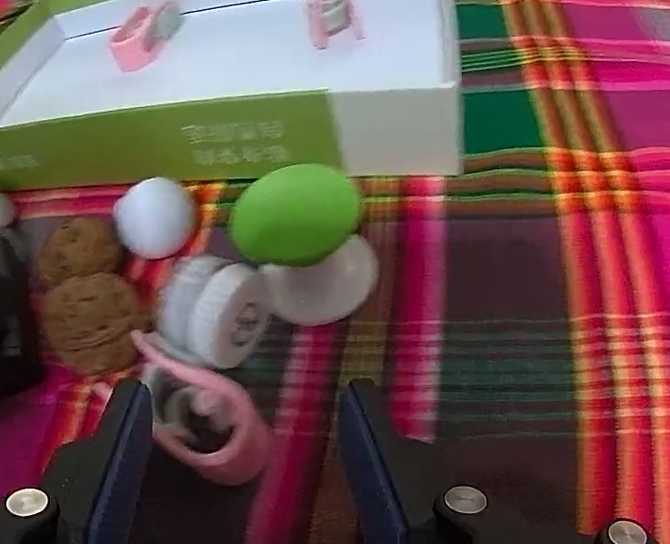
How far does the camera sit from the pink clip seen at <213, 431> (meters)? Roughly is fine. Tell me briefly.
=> The depth is 0.13 metres.
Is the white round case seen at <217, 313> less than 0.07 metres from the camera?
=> no
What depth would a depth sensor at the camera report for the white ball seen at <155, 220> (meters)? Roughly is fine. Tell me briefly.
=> The depth is 0.16 metres.
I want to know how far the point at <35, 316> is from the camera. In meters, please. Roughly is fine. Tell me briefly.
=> The point at <35, 316> sits about 0.16 metres away.
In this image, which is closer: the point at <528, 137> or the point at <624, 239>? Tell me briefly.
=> Looks like the point at <624, 239>.
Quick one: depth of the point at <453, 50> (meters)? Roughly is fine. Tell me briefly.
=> The depth is 0.16 metres.
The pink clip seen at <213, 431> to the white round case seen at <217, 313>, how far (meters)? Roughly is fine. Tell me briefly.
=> Best guess: 0.03 metres.
